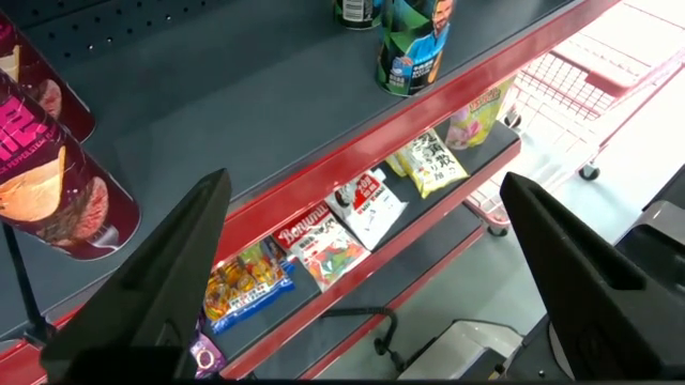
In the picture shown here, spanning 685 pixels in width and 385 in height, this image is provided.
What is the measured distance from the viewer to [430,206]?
2.609ft

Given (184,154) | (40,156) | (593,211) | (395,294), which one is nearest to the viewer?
(40,156)

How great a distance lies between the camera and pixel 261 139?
350 millimetres

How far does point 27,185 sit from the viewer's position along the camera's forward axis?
0.21 metres

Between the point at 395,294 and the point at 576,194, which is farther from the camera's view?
the point at 576,194

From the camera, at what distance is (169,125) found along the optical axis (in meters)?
0.36

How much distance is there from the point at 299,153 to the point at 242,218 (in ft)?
0.27

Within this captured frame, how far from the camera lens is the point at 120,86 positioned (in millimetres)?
399

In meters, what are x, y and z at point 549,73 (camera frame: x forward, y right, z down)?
(0.802, 0.476, -0.286)

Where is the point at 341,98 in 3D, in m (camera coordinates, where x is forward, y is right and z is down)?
(0.379, 0.000, -0.107)

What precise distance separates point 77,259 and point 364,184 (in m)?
0.56

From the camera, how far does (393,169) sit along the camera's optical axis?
836 mm

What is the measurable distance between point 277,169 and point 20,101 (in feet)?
0.59

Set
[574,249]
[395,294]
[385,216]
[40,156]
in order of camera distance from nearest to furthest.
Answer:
1. [574,249]
2. [40,156]
3. [385,216]
4. [395,294]

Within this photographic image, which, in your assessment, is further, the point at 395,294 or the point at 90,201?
the point at 395,294

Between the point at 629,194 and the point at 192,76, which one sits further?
the point at 629,194

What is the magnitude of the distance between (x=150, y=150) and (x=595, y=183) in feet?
5.46

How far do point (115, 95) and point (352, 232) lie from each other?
486 millimetres

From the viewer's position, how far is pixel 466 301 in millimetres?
1213

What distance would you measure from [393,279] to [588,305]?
106.9 centimetres

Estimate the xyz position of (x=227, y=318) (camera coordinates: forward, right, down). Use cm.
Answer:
(63.6, -20.8, 21.8)

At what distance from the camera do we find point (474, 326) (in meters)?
0.94

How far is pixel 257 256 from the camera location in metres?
0.69
